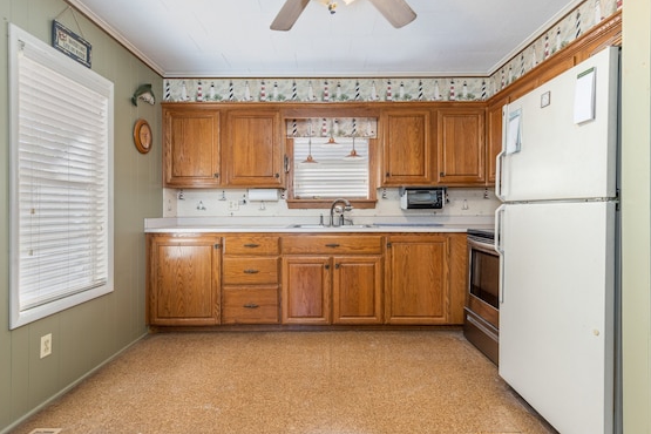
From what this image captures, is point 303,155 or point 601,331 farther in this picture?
point 303,155

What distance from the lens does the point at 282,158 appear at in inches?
131

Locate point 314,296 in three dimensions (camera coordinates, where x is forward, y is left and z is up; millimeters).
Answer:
(3014, 96, -696)

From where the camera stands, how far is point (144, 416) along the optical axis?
71.6 inches

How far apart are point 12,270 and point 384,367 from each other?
226 centimetres

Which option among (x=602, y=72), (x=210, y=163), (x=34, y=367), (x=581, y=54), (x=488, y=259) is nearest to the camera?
(x=602, y=72)

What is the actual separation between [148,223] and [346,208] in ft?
6.16

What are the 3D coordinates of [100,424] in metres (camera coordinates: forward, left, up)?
(1.76, 1.17, -1.07)

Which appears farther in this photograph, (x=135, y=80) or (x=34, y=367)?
(x=135, y=80)

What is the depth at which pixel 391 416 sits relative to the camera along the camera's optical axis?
1843 millimetres

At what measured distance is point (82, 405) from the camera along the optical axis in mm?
1920

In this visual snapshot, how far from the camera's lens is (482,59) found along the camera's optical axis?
3031 mm

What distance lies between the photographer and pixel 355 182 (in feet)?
11.7

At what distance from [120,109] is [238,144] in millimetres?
1048

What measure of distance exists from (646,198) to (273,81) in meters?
2.96

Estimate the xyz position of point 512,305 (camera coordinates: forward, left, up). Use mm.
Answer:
(2003, -1076, -509)

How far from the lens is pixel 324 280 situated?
119 inches

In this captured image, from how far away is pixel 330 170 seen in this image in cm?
357

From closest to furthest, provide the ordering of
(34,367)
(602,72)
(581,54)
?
(602,72), (34,367), (581,54)

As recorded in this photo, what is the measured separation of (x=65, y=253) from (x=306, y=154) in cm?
223

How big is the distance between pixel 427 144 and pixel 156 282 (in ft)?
9.32

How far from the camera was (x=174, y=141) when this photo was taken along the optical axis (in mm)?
3269

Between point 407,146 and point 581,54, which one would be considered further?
point 407,146
